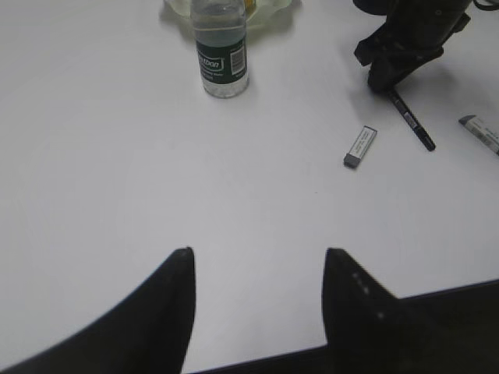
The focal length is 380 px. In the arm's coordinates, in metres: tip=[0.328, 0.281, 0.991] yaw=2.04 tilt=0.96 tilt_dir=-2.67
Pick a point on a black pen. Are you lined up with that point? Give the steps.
Black pen: at (395, 99)
Spot straight below the gripper: (253, 371)
Offset right in the picture ≈ 0.168 m
Offset up in the picture ≈ 0.292 m
Picture right, in the arm's axes = (cos(yaw), sin(yaw)) = (cos(2.04), sin(2.04)) = (-0.452, 0.892)
Picture up, in the arm's axes = (-sin(yaw), cos(yaw)) = (-0.892, -0.452)
Move = offset right × picture right + offset up × picture up = 0.168 × (-0.452, 0.892) + 0.292 × (-0.892, -0.452) = (-0.336, 0.018) m
Target = tip + move = (0.328, 0.281) + (-0.336, 0.018) = (-0.008, 0.299) m
Length of the move = √((-0.336)² + 0.018²) = 0.336 m
Lined up (within 0.02 m)? 0.336 ≥ 0.02, so no
